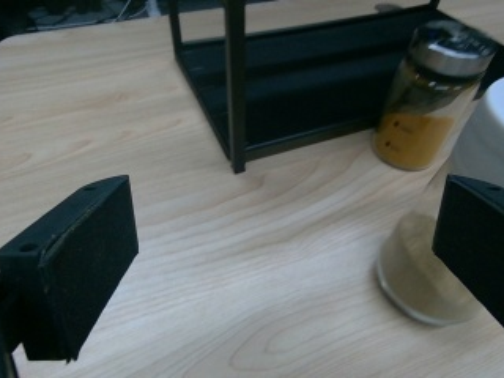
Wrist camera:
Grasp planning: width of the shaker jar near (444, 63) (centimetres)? Around 5.2 cm, I'd say.
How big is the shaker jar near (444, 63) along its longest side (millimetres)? around 107 mm
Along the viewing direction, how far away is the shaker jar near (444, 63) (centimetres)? The camera is 21.1 cm from the shaker jar near (444, 63).
